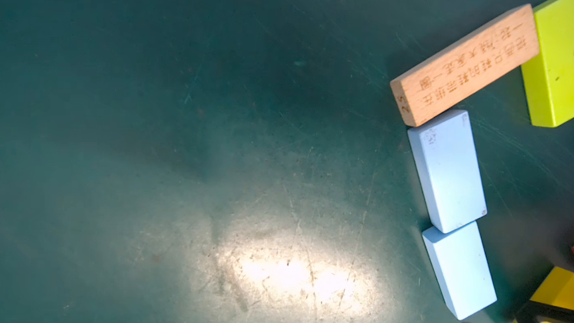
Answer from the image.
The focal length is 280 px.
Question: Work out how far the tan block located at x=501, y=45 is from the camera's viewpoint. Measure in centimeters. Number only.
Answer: 14.0

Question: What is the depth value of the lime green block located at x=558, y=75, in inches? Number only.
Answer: 5.8

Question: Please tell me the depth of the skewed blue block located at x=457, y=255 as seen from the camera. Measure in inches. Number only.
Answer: 6.6

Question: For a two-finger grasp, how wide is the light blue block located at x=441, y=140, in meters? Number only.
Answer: 0.032

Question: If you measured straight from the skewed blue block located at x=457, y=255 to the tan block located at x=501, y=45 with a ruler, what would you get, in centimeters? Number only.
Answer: 11.2

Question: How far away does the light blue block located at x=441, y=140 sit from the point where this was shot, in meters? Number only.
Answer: 0.147

